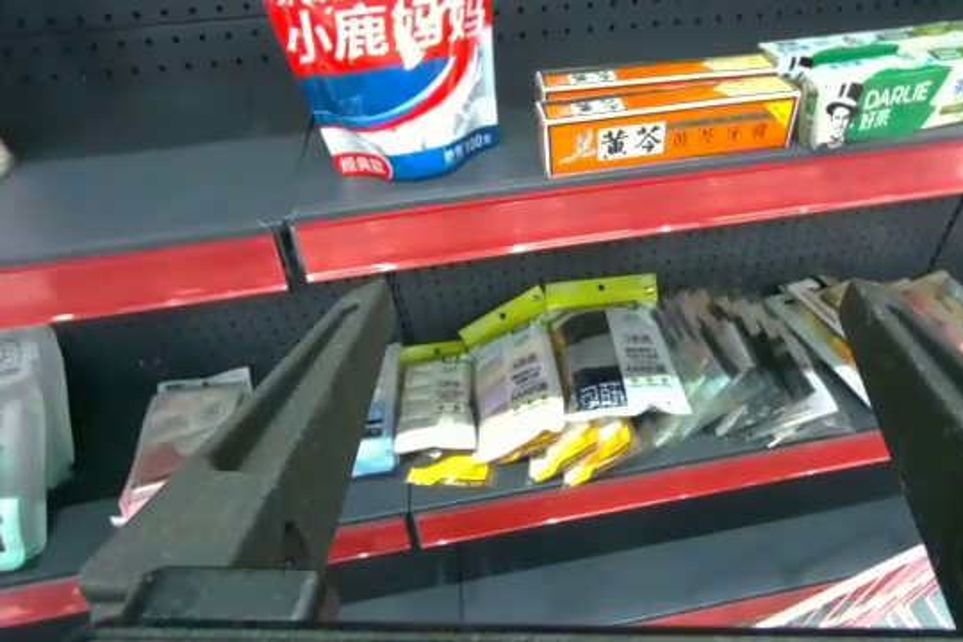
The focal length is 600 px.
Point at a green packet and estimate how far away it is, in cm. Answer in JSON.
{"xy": [905, 91], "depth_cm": 44.4}
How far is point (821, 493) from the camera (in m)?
1.073
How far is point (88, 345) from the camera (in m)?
0.796
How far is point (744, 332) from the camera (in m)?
0.848
